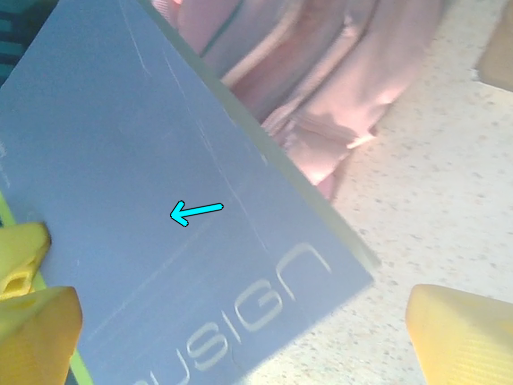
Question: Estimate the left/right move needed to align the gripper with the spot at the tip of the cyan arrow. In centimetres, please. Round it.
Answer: left by 3

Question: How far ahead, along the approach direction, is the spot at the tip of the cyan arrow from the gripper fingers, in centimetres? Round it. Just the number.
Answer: 6

